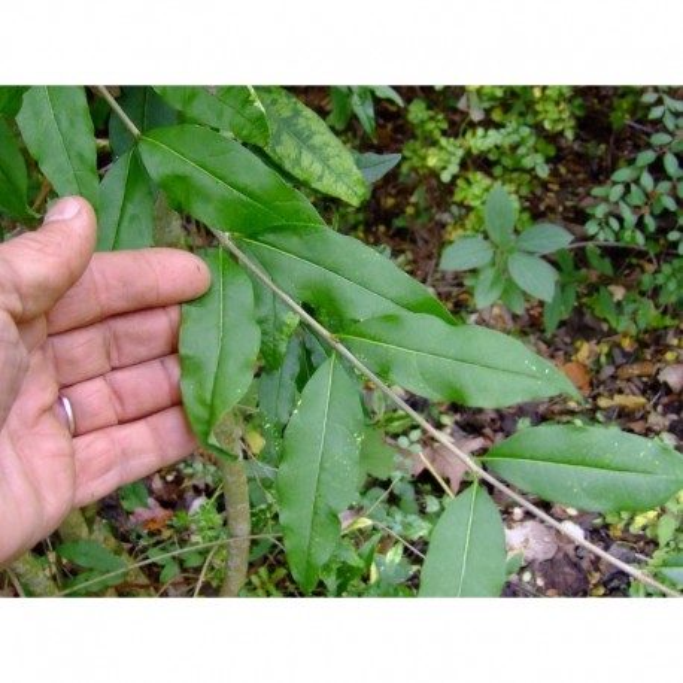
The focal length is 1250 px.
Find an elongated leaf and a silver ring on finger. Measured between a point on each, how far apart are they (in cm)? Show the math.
Elongated leaf: pixel (319, 469), depth ~ 54.6 cm
Silver ring on finger: pixel (67, 413), depth ~ 67.1 cm
Difference in the image plane ~ 13.8 cm
Depth difference = 67.1 - 54.6 = 12.5 cm
Straight-line distance = sqrt(difference in the image plane**2 + depth difference**2) = sqrt(13.8**2 + 12.5**2) = 18.6 cm
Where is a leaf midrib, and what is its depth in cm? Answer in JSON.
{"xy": [319, 464], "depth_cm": 54.6}
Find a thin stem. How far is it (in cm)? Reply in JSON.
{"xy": [430, 430], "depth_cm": 57.2}
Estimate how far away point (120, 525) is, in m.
0.985
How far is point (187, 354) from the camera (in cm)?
55.9
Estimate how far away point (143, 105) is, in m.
0.613
